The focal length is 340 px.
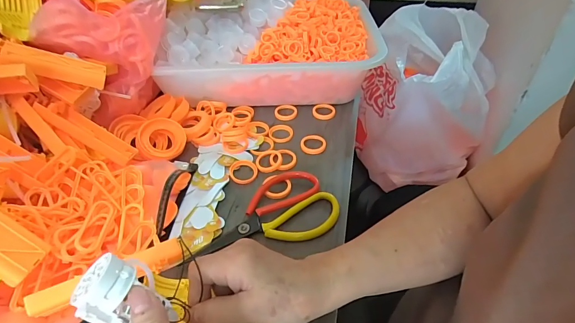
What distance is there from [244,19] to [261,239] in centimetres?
38.8

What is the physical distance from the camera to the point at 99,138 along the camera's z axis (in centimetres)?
39.6

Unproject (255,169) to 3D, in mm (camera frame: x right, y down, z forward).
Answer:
(-40, 10, 432)

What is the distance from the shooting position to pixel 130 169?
36.2 cm

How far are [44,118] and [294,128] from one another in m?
0.301

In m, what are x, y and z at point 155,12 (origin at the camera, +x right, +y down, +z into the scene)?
(-0.183, -0.206, 0.460)

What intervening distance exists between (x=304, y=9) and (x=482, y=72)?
0.386m

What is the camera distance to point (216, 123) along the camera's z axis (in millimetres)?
500

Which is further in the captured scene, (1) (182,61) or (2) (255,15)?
(2) (255,15)

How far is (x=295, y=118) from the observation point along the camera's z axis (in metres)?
0.511

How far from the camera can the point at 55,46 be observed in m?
0.397

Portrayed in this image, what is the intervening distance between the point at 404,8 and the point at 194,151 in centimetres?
46.0

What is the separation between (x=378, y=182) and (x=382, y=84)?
0.216 m

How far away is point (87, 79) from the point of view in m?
0.374

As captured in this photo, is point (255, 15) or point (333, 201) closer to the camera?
point (333, 201)

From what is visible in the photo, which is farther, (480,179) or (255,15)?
(255,15)

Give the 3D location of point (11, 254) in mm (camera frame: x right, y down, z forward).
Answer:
(-196, 66, 241)

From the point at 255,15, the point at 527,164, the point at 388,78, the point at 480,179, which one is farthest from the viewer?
the point at 388,78

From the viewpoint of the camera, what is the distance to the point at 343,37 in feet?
1.717

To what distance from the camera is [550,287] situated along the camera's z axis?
6.69 inches

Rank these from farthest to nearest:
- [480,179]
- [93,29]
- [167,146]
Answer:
[167,146], [93,29], [480,179]

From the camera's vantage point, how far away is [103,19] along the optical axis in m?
0.400

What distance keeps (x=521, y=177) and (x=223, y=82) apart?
1.232 feet
